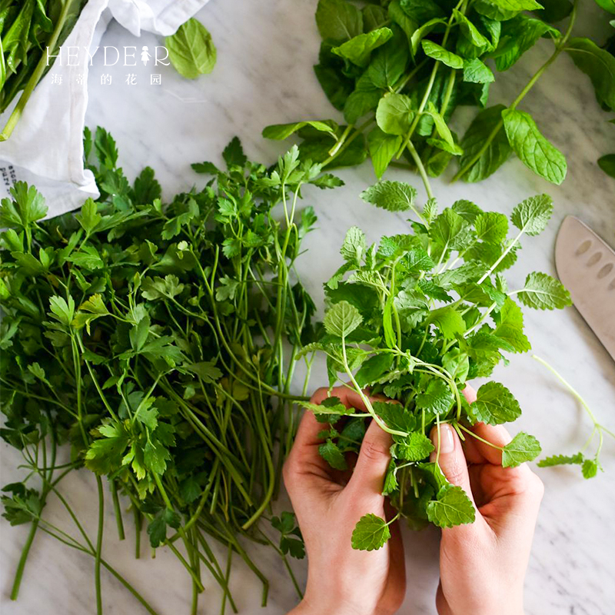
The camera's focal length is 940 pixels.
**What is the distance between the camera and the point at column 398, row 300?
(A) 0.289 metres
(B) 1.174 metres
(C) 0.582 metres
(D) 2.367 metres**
C

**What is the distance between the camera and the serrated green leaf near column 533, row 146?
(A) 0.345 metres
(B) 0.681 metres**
B

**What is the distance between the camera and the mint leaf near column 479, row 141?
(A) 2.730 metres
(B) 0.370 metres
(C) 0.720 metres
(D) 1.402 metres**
C

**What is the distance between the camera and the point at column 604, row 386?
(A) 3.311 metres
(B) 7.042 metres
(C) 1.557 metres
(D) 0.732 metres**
D

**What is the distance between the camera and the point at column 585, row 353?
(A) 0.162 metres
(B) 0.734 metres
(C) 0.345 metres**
B

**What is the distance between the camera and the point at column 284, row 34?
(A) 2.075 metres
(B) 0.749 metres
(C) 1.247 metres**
B

